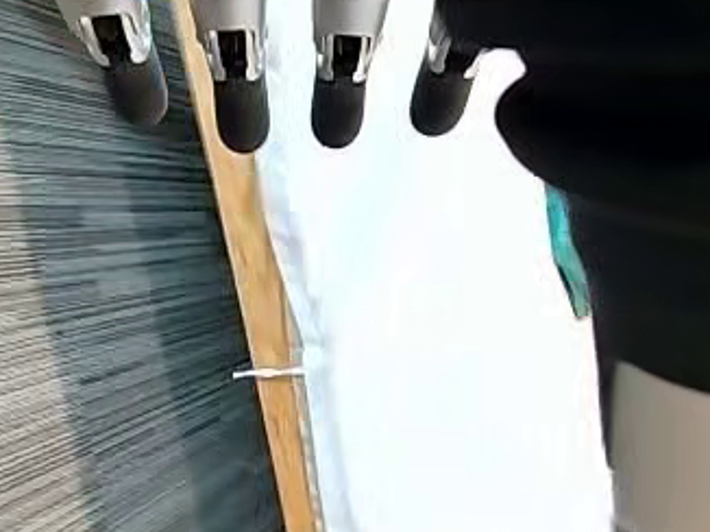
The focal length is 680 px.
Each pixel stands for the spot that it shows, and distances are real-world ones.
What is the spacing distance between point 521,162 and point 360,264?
0.529 metres

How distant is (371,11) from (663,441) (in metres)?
0.102

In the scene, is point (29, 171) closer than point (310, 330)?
No

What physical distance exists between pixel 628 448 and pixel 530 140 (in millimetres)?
43

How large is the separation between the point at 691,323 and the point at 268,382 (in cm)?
63.9

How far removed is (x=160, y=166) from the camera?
3.216ft

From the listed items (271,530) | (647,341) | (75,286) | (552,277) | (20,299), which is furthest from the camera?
(271,530)

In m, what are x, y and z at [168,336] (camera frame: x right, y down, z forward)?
(-0.261, 0.100, 0.946)

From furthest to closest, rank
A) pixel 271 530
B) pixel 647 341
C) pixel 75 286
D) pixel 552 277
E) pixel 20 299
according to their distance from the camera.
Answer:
pixel 271 530
pixel 75 286
pixel 20 299
pixel 552 277
pixel 647 341

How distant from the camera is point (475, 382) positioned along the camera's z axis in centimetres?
58.9

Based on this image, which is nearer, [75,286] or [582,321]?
[582,321]

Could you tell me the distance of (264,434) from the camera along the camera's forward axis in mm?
1105

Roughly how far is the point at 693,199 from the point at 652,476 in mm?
42

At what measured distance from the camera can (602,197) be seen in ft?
0.220

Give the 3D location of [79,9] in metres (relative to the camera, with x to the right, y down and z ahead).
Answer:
(-0.051, -0.048, 0.127)

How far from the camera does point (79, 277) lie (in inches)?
32.47

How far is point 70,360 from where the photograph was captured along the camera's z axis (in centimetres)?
79.6

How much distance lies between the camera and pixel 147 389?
0.893 metres

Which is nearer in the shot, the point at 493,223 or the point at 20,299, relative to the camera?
the point at 493,223

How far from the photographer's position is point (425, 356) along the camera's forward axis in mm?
597

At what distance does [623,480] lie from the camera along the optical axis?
3.60 inches

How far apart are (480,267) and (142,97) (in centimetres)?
45.7

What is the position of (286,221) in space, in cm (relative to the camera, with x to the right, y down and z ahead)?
(-6.4, -4.1, 62.7)
